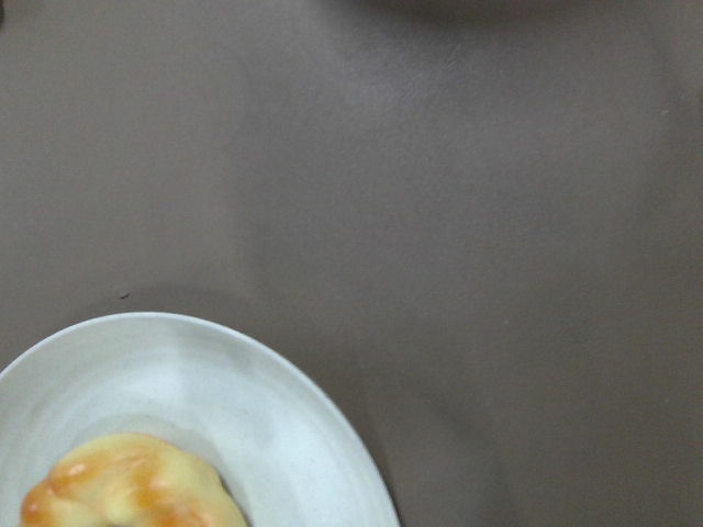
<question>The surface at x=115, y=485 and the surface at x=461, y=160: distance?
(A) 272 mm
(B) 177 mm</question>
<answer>B</answer>
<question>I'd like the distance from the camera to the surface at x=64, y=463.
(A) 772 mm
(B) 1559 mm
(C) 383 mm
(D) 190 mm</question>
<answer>D</answer>
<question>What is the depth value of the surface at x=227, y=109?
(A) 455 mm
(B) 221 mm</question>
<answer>B</answer>
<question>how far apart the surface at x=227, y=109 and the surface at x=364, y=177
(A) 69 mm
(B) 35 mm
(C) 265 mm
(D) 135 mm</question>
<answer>A</answer>
